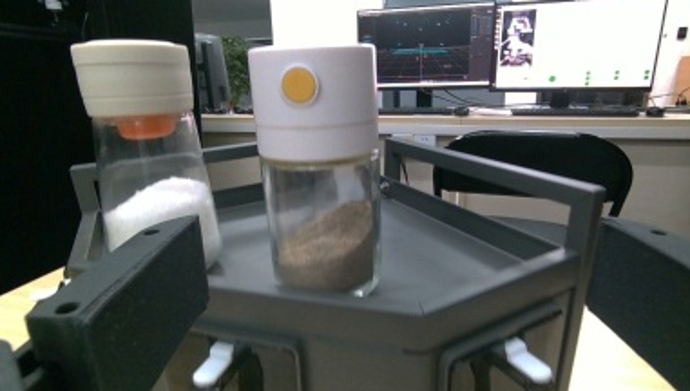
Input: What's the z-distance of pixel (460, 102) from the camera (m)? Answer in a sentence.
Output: The camera's distance to pixel (460, 102) comes out to 1.84 m.
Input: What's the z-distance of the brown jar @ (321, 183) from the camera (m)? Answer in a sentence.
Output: The camera's distance to the brown jar @ (321, 183) comes out to 0.19 m.
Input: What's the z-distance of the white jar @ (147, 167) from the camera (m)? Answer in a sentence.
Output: The camera's distance to the white jar @ (147, 167) comes out to 0.22 m.
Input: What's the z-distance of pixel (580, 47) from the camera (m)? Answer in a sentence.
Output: The camera's distance to pixel (580, 47) comes out to 1.51 m.
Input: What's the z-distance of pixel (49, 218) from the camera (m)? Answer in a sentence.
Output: The camera's distance to pixel (49, 218) comes out to 1.41 m.
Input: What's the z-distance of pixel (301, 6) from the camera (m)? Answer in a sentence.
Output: The camera's distance to pixel (301, 6) comes out to 3.92 m.
